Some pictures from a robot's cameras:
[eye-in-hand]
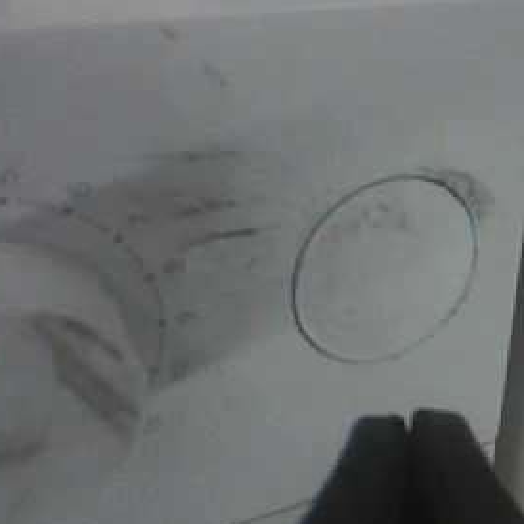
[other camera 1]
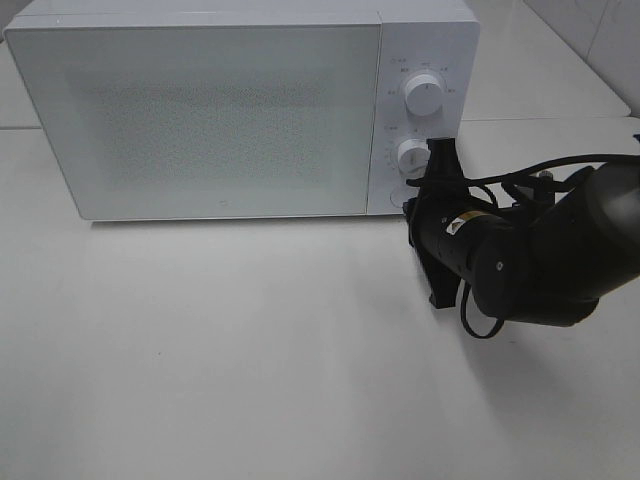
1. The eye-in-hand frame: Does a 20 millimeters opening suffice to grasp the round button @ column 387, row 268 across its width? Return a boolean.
False
